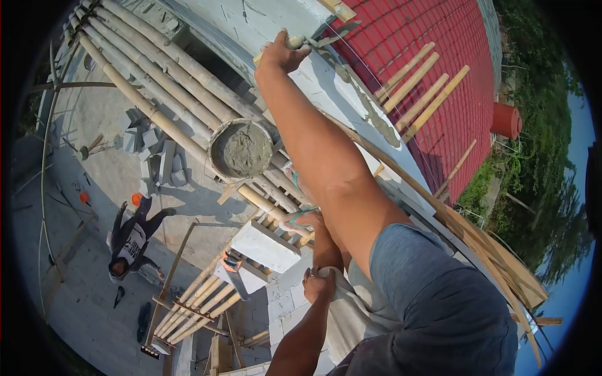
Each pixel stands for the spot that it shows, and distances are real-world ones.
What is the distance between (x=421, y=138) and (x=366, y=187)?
2.409m

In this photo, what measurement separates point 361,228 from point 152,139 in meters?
2.224

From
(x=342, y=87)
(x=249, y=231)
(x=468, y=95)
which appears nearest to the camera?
(x=342, y=87)

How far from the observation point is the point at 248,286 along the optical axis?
1.135 m

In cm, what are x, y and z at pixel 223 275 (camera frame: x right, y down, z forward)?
(-52.8, 53.9, 106.6)

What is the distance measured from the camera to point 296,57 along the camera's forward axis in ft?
1.067

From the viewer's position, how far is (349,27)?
0.315 m

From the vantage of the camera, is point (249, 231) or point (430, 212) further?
point (249, 231)

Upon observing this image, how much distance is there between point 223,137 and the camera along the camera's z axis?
678mm

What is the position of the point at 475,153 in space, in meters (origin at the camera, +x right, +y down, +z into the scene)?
(3.834, -0.842, 3.051)

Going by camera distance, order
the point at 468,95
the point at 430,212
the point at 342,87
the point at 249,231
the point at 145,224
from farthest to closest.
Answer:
the point at 468,95 > the point at 145,224 > the point at 249,231 > the point at 430,212 > the point at 342,87

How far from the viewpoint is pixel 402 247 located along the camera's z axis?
0.165 meters

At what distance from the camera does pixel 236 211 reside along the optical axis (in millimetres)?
2618

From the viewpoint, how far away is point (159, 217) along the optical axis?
2.052m

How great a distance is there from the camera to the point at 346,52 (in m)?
1.210

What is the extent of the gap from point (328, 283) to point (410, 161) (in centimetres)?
53.4

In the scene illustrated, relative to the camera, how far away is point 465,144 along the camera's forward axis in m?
2.609

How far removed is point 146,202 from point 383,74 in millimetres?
2906

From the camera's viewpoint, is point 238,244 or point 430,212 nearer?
point 430,212

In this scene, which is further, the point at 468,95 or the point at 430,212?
the point at 468,95

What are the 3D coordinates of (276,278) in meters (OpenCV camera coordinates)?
(-0.254, 0.747, 1.510)

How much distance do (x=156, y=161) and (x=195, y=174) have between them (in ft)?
1.968

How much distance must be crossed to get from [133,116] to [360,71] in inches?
91.77
